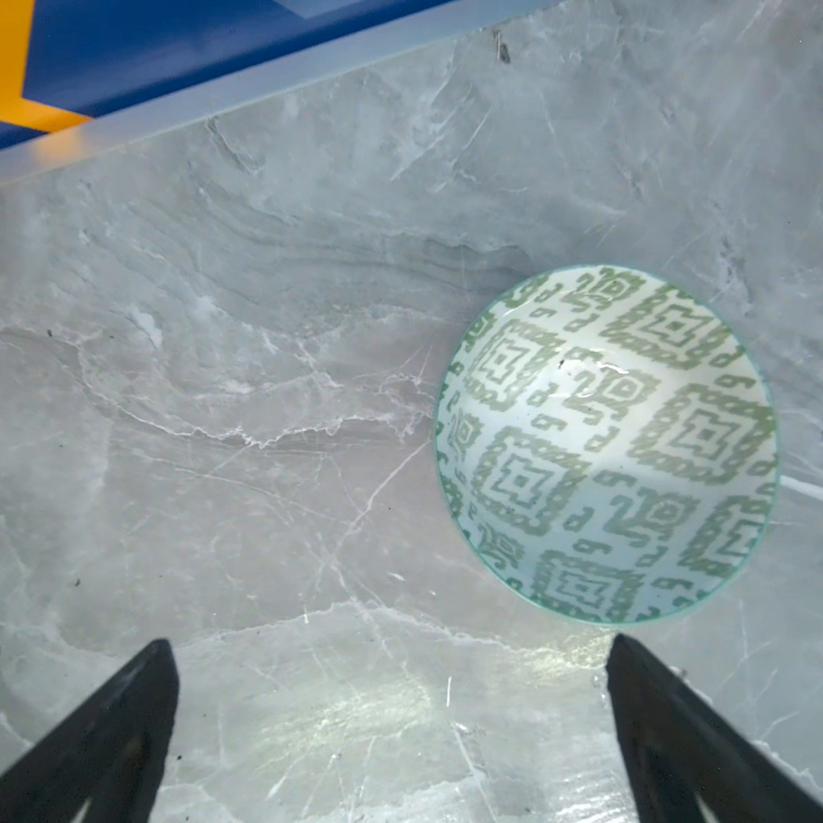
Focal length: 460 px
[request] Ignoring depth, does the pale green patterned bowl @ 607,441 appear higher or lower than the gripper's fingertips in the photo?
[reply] Higher.
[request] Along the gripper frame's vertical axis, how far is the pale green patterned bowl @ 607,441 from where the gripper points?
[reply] Down: 2.3 cm.
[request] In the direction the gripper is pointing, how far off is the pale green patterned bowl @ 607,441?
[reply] ~11.6 cm.
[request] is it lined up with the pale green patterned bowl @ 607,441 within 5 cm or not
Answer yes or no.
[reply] No.
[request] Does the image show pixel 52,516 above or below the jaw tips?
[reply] Above.
